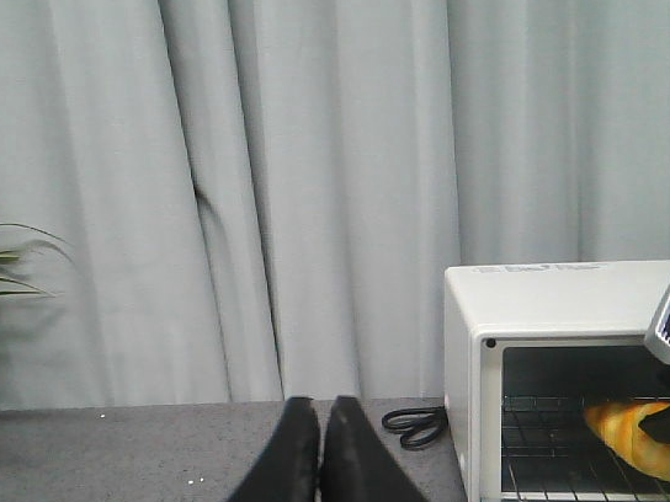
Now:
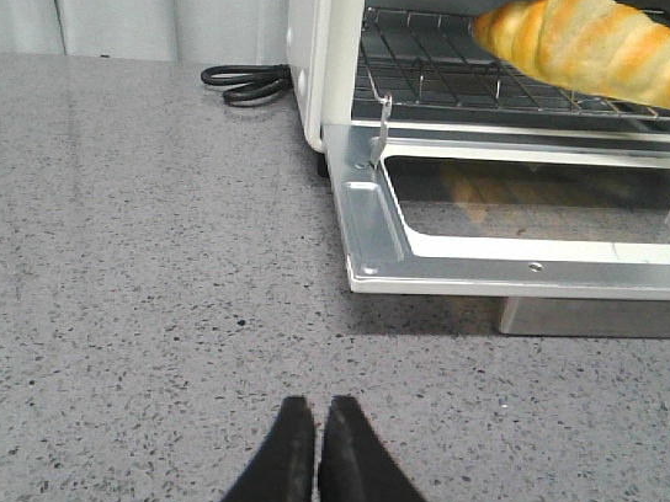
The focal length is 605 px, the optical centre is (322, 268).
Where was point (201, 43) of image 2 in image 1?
[377, 381]
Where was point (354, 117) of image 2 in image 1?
[503, 490]
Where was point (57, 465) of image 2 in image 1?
out of view
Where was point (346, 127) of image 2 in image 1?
[498, 501]
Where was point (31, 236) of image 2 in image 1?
out of view
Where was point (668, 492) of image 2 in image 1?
out of view
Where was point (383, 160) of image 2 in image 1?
out of view
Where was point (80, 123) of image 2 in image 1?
hidden
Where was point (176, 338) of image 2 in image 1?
out of view
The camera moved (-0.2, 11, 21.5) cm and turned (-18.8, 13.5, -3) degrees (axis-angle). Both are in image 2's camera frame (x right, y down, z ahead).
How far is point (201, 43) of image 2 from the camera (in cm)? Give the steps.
In image 1: (377, 381)
Lens distortion: small
Corrected for the turn = (377, 381) rotated by (18.8, -13.5, 3) degrees = (232, 179)
Parallax in y = 179 - 43 = 136 px
Pixels from centre = 179 - 268 = -89 px
Depth = (focal length * move down - pixels from centre * move ahead) / parallax = (605 * 11 - (-89) * 21.5) / 136 = (6655 - (-1913.5)) / 136 = 8568.5 / 136 = 63.0 cm
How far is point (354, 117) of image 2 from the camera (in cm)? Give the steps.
In image 1: (503, 490)
Lens distortion: small
Corrected for the turn = (503, 490) rotated by (18.8, -13.5, 3) degrees = (342, 282)
Parallax in y = 282 - 117 = 165 px
Pixels from centre = 282 - 268 = 14 px
Depth = (focal length * move down - pixels from centre * move ahead) / parallax = (605 * 11 - 14 * 21.5) / 165 = (6655 - 301) / 165 = 6354 / 165 = 38.5 cm
